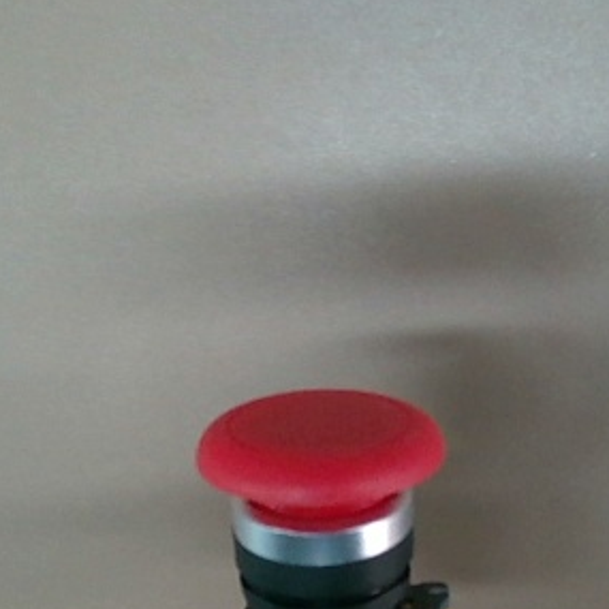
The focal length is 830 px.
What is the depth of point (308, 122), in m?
0.237
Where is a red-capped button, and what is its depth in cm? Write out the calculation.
Position in the image: (319, 460)
Endpoints: (197, 460), (443, 460)
Size in pixels = 443 - 197 = 246 px
Real size ≈ 3.9 cm
Depth = focal length × real size / size in pixels = 830 × 3.9 / 246 = 13.2 cm
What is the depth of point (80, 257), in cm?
25.4
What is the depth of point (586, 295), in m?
0.242
